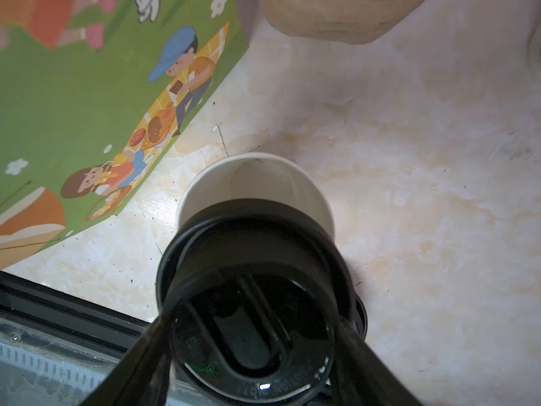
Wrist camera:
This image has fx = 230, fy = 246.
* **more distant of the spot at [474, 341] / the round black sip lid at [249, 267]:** the spot at [474, 341]
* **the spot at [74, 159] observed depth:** 0.115 m
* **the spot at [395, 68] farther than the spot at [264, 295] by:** 0.123 m
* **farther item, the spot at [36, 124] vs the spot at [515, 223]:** the spot at [515, 223]
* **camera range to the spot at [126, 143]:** 0.148 m
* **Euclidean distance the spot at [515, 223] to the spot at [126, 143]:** 0.348 m
